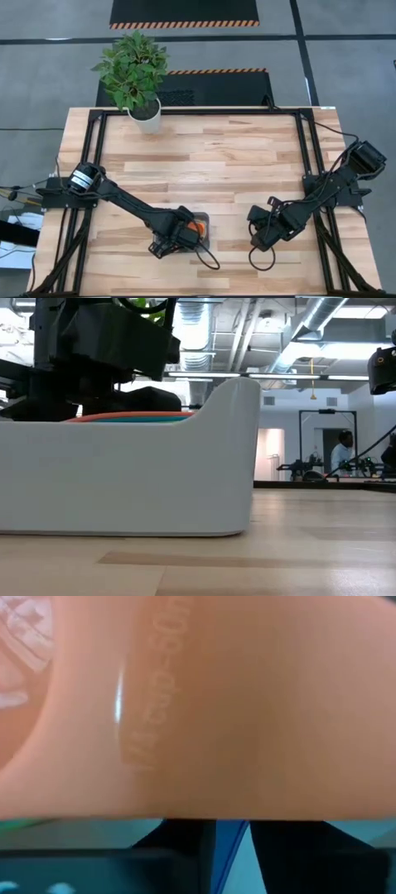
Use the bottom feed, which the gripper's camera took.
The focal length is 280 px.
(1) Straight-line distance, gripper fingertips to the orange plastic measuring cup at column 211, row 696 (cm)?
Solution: roughly 5.6 centimetres
